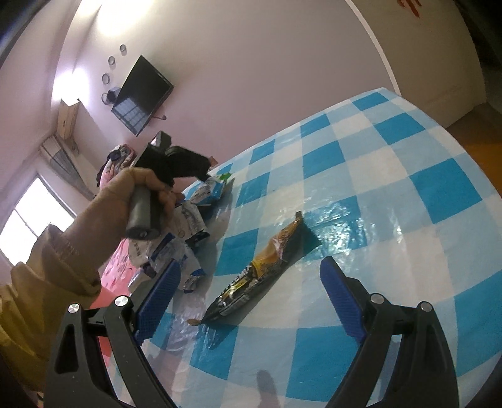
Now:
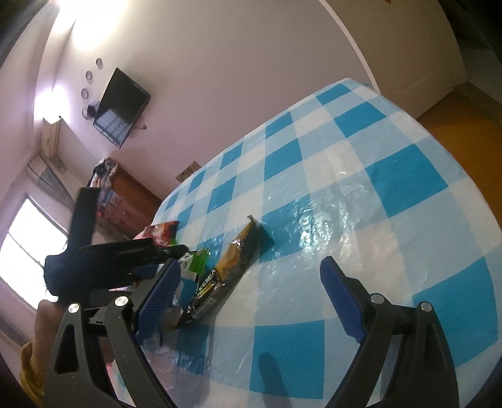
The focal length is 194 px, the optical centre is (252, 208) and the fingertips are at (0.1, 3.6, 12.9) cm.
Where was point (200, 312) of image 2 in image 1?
[230, 309]
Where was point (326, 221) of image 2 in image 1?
[374, 223]
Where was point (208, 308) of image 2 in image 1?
[239, 305]
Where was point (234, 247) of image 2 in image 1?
[274, 244]
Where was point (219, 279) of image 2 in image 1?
[255, 276]
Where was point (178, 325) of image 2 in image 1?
[203, 321]
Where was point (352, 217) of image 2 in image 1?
[400, 221]
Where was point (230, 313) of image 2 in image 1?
[265, 312]
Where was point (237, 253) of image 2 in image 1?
[279, 249]
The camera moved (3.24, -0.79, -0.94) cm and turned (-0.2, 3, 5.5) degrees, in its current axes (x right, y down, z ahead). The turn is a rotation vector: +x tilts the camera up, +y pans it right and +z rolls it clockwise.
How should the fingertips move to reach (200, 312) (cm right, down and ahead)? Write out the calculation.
In image 1: (230, 309)
Lens distortion: too large to triangulate
Estimated depth ~ 16.4 cm
Right of the camera ~ -5.0 cm
Down from the camera ~ 10.2 cm
From the fingertips = (right, down, depth) - fingertips = (-5.0, 10.2, 16.4) - (0.1, 3.6, 12.9) = (-5.1, 6.6, 3.5) cm
Between the fingers? no
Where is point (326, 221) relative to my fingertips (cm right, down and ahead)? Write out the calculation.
In image 1: (374, 223)
Lens distortion: too large to triangulate
Estimated depth ~ 14.6 cm
Right of the camera ~ 5.9 cm
Down from the camera ~ 1.0 cm
From the fingertips = (right, down, depth) - fingertips = (5.9, 1.0, 14.6) - (0.1, 3.6, 12.9) = (5.8, -2.6, 1.7) cm
Between the fingers? no
